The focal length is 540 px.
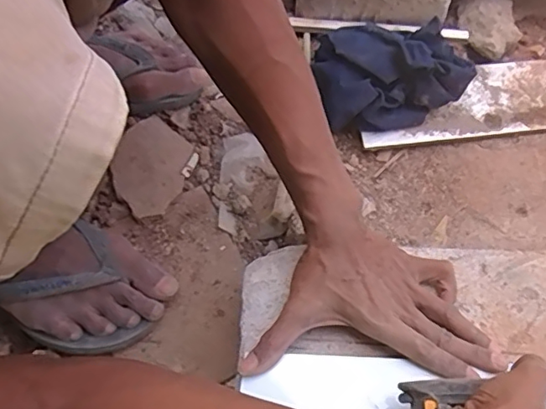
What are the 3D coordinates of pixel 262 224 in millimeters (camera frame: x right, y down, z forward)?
(-9, 22, 592)

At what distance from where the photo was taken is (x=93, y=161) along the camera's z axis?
8.19 inches

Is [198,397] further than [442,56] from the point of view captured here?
No

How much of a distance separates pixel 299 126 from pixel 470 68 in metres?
0.293

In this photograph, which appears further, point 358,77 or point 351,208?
point 358,77

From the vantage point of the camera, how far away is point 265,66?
0.375m

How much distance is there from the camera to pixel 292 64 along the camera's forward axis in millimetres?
383

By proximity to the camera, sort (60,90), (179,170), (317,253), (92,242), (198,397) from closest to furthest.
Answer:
(60,90) < (198,397) < (317,253) < (92,242) < (179,170)

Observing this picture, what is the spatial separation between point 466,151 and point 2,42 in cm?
53.8

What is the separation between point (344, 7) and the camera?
2.137 ft

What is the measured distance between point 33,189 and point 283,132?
0.698 ft

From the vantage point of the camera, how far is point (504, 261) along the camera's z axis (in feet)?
1.498

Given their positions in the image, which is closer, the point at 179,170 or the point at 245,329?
the point at 245,329

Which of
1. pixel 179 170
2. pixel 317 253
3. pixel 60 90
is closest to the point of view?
pixel 60 90

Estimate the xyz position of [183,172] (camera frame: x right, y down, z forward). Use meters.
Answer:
(-0.096, -0.035, 0.619)

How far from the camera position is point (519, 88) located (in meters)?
0.636

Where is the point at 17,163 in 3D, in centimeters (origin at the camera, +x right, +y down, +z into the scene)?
(-8.5, -1.3, 19.8)

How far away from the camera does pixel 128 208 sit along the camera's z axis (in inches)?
23.73

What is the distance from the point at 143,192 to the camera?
23.71 inches

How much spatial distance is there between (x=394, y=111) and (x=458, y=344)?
0.288 m

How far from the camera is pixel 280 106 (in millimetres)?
387

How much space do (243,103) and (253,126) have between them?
0.065 feet

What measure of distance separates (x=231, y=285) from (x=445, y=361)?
0.800ft
